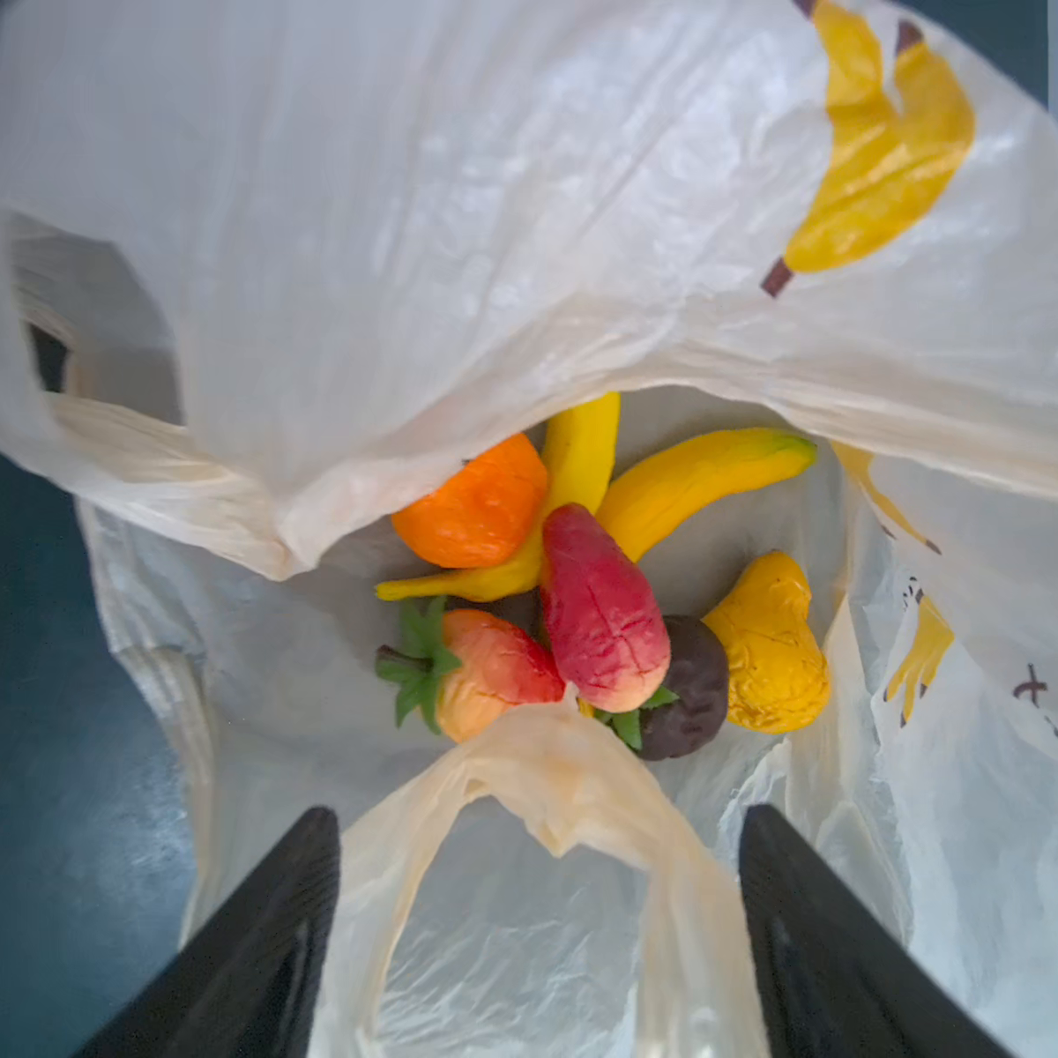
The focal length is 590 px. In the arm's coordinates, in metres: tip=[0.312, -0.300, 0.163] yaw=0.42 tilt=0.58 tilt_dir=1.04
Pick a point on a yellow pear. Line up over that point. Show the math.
Yellow pear: at (773, 654)
Spot straight below the gripper: (347, 612)
Offset right in the picture ≈ 0.179 m
Offset up in the picture ≈ -0.032 m
Picture right, in the arm's axes = (cos(yaw), sin(yaw)) = (cos(0.42), sin(0.42)) = (0.913, 0.408)
Picture up, in the arm's axes = (-sin(yaw), cos(yaw)) = (-0.408, 0.913)
Move = offset right · picture right + offset up · picture up = 0.179 · (0.913, 0.408) + (-0.032) · (-0.408, 0.913) = (0.176, 0.044) m
New position = tip + move = (0.312, -0.300) + (0.176, 0.044) = (0.488, -0.256) m
Length of the move = √(0.176² + 0.044²) = 0.181 m
Lined up already (within 0.02 m)? 0.181 ≥ 0.02, so no
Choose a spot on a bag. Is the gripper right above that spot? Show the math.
Bag: at (525, 229)
Spot straight below the gripper: (347, 612)
Offset right in the picture ≈ 0.006 m
Offset up in the picture ≈ 0.094 m
Picture right, in the arm's axes = (cos(yaw), sin(yaw)) = (cos(0.42), sin(0.42)) = (0.913, 0.408)
Picture up, in the arm's axes = (-sin(yaw), cos(yaw)) = (-0.408, 0.913)
Move = offset right · picture right + offset up · picture up = 0.006 · (0.913, 0.408) + 0.094 · (-0.408, 0.913) = (-0.033, 0.088) m
New position = tip + move = (0.312, -0.300) + (-0.033, 0.088) = (0.279, -0.212) m
Length of the move = √((-0.033)² + 0.088²) = 0.094 m
Lined up (within 0.02 m)? 0.094 ≥ 0.02, so no
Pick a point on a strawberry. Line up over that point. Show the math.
Strawberry: at (493, 674)
Spot straight below the gripper: (347, 612)
Offset right in the picture ≈ 0.040 m
Offset up in the picture ≈ -0.015 m
Picture right, in the arm's axes = (cos(yaw), sin(yaw)) = (cos(0.42), sin(0.42)) = (0.913, 0.408)
Picture up, in the arm's axes = (-sin(yaw), cos(yaw)) = (-0.408, 0.913)
Move = offset right · picture right + offset up · picture up = 0.040 · (0.913, 0.408) + (-0.015) · (-0.408, 0.913) = (0.043, 0.003) m
New position = tip + move = (0.312, -0.300) + (0.043, 0.003) = (0.355, -0.297) m
Length of the move = √(0.043² + 0.003²) = 0.043 m
Lined up already (within 0.02 m)? 0.043 ≥ 0.02, so no
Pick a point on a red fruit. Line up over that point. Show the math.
Red fruit: at (602, 622)
Spot straight below the gripper: (347, 612)
Offset right in the picture ≈ 0.070 m
Offset up in the picture ≈ 0.004 m
Picture right, in the arm's axes = (cos(yaw), sin(yaw)) = (cos(0.42), sin(0.42)) = (0.913, 0.408)
Picture up, in the arm's axes = (-sin(yaw), cos(yaw)) = (-0.408, 0.913)
Move = offset right · picture right + offset up · picture up = 0.070 · (0.913, 0.408) + 0.004 · (-0.408, 0.913) = (0.062, 0.032) m
New position = tip + move = (0.312, -0.300) + (0.062, 0.032) = (0.374, -0.268) m
Length of the move = √(0.062² + 0.032²) = 0.070 m
Lined up already (within 0.02 m)? 0.070 ≥ 0.02, so no
